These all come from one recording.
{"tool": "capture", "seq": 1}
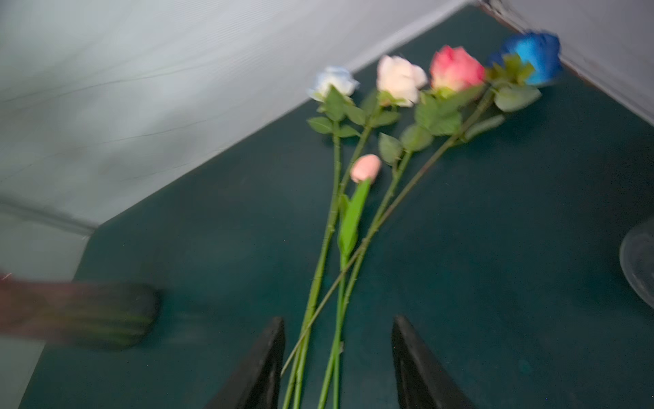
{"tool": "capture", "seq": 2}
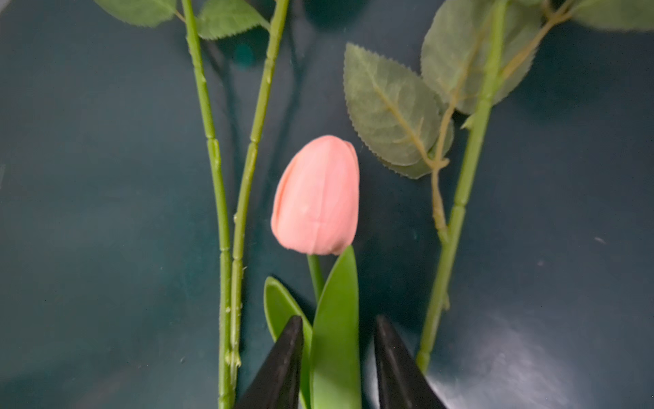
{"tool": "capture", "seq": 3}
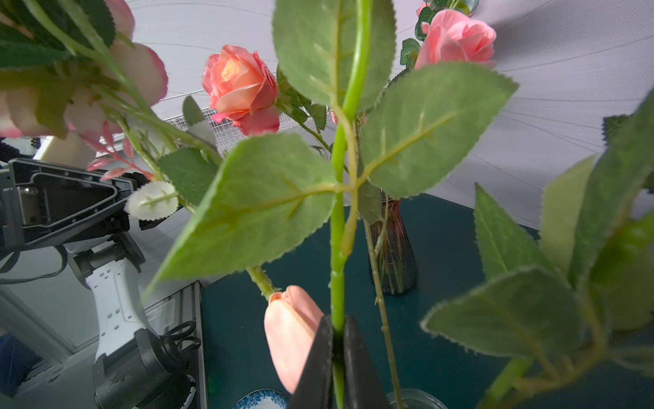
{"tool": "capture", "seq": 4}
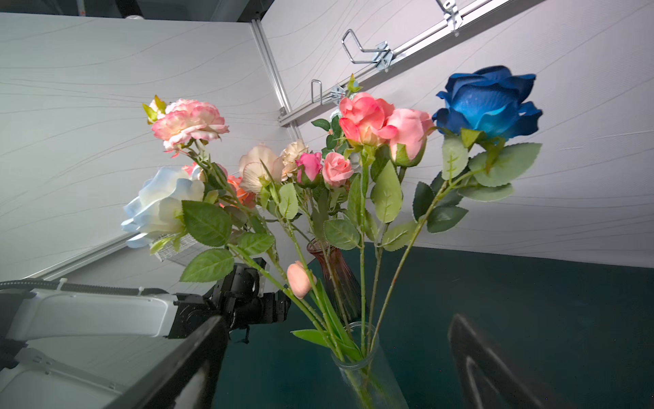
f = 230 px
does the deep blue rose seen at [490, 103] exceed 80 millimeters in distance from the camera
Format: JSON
{"result": true}
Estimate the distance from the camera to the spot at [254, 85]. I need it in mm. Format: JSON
{"result_mm": 951}
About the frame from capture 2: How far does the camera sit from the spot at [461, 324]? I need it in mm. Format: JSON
{"result_mm": 99}
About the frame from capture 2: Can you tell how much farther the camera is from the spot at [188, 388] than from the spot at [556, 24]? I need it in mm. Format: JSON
{"result_mm": 46}
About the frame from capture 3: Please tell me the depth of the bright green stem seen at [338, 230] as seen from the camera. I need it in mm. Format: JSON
{"result_mm": 82}
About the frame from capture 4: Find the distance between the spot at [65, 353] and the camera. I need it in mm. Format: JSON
{"result_mm": 560}
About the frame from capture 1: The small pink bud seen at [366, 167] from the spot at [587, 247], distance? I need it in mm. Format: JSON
{"result_mm": 247}
